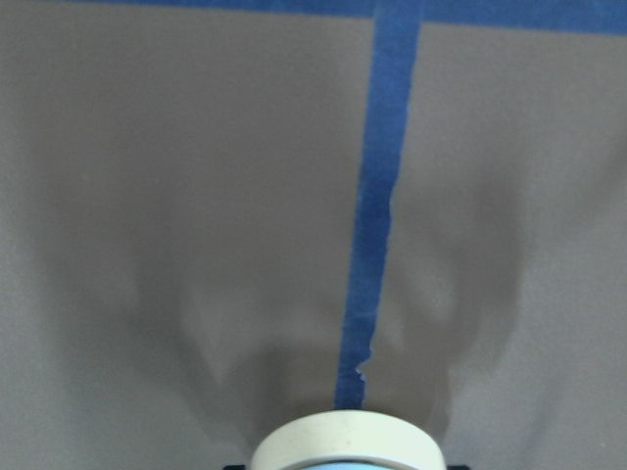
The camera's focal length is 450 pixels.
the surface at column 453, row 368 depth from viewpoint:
15 centimeters
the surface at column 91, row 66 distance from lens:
11 centimeters
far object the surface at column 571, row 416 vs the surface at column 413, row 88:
The surface at column 571, row 416
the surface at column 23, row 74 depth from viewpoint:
11 centimeters
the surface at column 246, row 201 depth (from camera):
12 centimeters
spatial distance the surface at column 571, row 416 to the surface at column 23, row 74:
19 centimeters
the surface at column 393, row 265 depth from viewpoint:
13 centimeters
